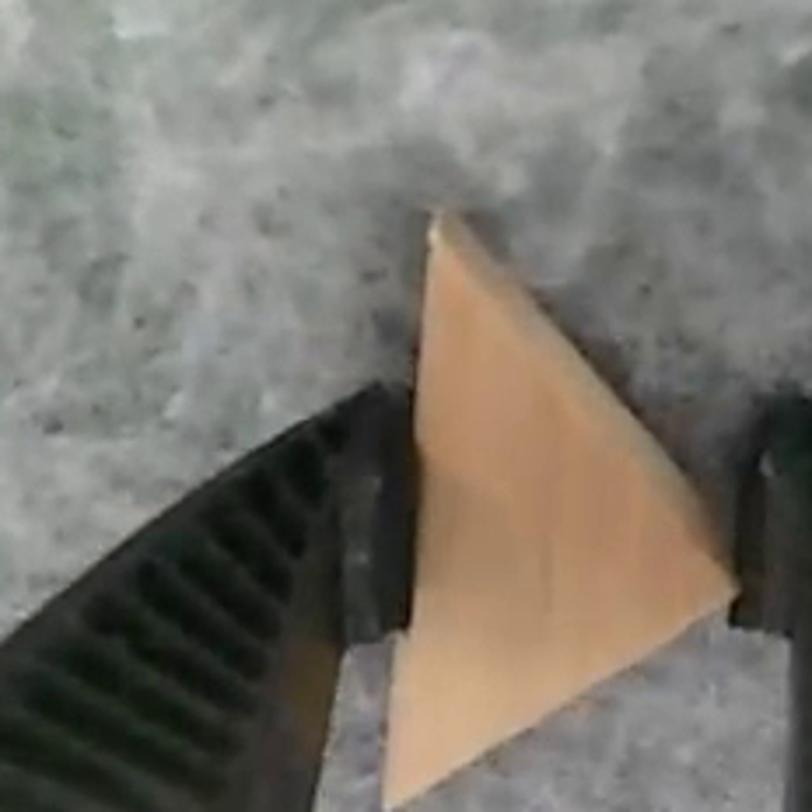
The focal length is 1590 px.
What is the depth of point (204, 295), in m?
0.115
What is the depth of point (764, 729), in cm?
13.0
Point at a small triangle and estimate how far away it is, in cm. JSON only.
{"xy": [519, 551], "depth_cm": 11.4}
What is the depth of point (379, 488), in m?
0.109
